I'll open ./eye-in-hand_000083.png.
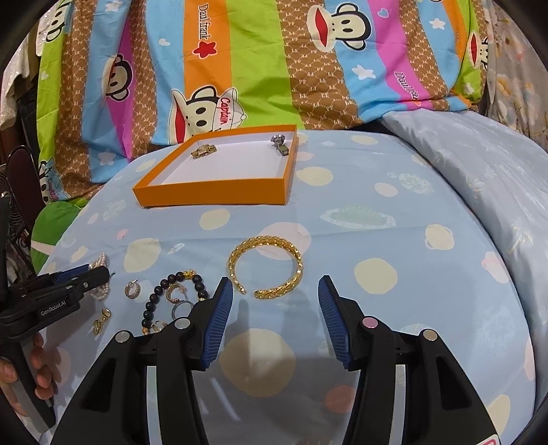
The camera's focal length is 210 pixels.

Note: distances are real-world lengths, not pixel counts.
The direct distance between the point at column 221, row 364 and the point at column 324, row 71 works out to 59.3 cm.
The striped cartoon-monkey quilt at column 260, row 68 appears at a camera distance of 42.3 cm.
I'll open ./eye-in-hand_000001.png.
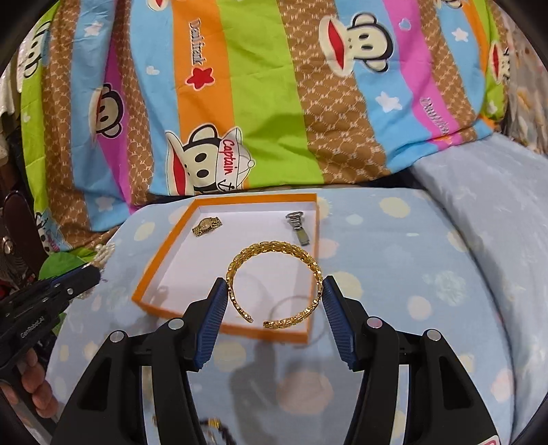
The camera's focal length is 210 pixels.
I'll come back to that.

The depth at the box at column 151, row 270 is 24.3 cm.
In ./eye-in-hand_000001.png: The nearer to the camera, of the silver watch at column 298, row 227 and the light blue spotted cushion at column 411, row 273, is the light blue spotted cushion.
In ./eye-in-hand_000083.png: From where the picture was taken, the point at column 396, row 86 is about 40.6 cm away.
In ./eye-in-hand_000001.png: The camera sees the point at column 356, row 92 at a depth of 36.9 cm.
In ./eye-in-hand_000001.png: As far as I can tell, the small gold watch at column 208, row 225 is 31.4 cm from the camera.
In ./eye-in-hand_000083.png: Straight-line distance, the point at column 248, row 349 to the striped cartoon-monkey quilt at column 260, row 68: 57.4 cm.
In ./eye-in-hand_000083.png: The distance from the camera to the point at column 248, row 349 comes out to 12.1 cm.
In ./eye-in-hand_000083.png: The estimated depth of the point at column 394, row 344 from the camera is 6.0 cm.
